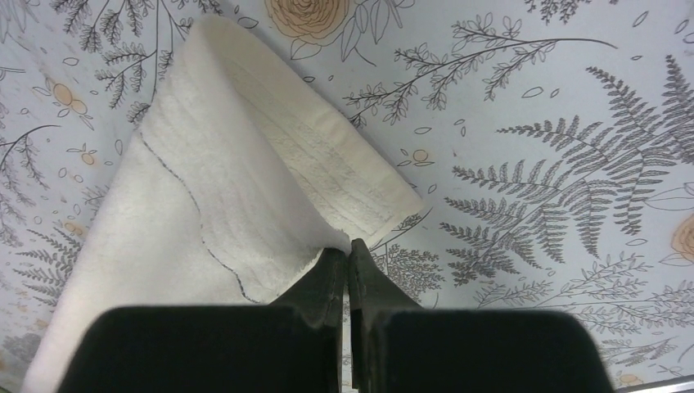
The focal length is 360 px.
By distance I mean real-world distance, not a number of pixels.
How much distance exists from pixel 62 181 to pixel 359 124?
0.703ft

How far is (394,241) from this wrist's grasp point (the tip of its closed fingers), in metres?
0.078

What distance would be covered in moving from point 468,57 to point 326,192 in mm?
99

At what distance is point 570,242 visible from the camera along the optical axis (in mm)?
201

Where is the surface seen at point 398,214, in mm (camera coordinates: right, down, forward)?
(28, 8, 206)

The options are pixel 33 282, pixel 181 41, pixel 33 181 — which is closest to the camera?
pixel 181 41

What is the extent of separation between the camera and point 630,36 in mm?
140

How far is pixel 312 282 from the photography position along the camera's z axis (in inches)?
3.65

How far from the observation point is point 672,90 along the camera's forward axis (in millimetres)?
149

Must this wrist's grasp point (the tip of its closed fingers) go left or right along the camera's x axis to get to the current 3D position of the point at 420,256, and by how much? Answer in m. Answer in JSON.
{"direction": "right", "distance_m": 0.045}

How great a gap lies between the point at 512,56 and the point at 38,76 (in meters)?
0.251

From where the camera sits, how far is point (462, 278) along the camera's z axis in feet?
0.754

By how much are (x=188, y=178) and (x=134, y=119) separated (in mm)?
47

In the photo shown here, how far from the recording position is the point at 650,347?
237mm

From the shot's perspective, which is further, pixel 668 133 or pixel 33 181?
pixel 33 181

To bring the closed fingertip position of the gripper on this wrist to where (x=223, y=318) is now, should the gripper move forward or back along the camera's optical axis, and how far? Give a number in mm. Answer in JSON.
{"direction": "back", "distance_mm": 116}

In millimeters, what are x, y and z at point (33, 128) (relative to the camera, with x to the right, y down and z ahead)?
(-198, -46, 220)

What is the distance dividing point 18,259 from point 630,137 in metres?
0.452

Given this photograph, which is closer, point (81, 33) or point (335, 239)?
point (335, 239)

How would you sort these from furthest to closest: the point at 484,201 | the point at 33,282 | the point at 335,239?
1. the point at 33,282
2. the point at 484,201
3. the point at 335,239

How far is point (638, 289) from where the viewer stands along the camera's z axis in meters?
0.211

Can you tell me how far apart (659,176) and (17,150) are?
0.377 m

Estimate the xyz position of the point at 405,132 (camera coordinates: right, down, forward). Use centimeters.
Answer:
(2.8, -3.5, 18.0)

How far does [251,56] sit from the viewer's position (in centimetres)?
16.8

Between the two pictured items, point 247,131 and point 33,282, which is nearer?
point 247,131

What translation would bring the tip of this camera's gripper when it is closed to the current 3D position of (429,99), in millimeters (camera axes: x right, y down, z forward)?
(38, -66, 19)

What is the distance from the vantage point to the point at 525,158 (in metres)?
0.177
